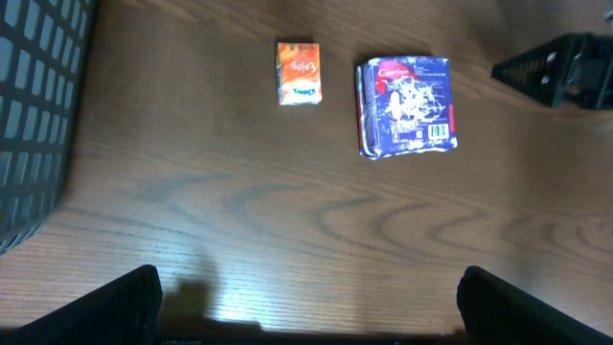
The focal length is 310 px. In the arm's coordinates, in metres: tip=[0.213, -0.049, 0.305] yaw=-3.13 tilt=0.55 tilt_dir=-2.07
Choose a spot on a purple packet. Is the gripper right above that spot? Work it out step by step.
Purple packet: pixel (405, 105)
Spot straight below the gripper: (235, 201)
Offset right in the picture ≈ 0.207 m
Offset up in the picture ≈ 0.125 m
Picture right, in the arm's axes = (cos(yaw), sin(yaw)) = (cos(-3.13), sin(-3.13)) = (-1.000, -0.012)
Picture up, in the arm's axes = (-sin(yaw), cos(yaw)) = (0.012, -1.000)
Move = offset right × picture right + offset up × picture up = 0.207 × (-1.000, -0.012) + 0.125 × (0.012, -1.000) = (-0.205, -0.127) m
Goal = tip + move = (0.213, -0.049) + (-0.205, -0.127) = (0.008, -0.176) m
Length of the move = √((-0.205)² + (-0.127)²) = 0.241 m
Lined up (within 0.02 m)? 0.241 ≥ 0.02, so no
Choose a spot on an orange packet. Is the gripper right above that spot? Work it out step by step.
Orange packet: pixel (299, 78)
Spot straight below the gripper: (235, 201)
Offset right in the picture ≈ 0.074 m
Offset up in the picture ≈ 0.156 m
Picture right, in the arm's axes = (cos(yaw), sin(yaw)) = (cos(-3.13), sin(-3.13)) = (-1.000, -0.012)
Picture up, in the arm's axes = (-sin(yaw), cos(yaw)) = (0.012, -1.000)
Move = offset right × picture right + offset up × picture up = 0.074 × (-1.000, -0.012) + 0.156 × (0.012, -1.000) = (-0.072, -0.157) m
Goal = tip + move = (0.213, -0.049) + (-0.072, -0.157) = (0.141, -0.206) m
Length of the move = √((-0.072)² + (-0.157)²) = 0.173 m
Lined up (within 0.02 m)? 0.173 ≥ 0.02, so no
